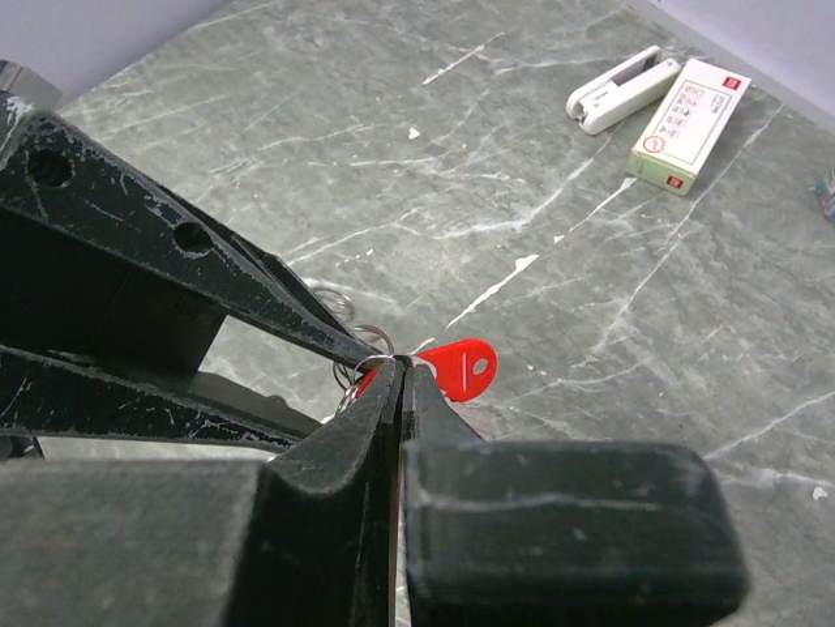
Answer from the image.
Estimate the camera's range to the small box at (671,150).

Maybe 42.0 centimetres.

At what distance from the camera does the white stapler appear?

46.0 centimetres from the camera.

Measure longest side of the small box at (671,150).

Estimated 11.5 centimetres.

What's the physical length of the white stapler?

I'd guess 10.0 centimetres.

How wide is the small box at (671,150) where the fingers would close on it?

Around 5.4 centimetres across.

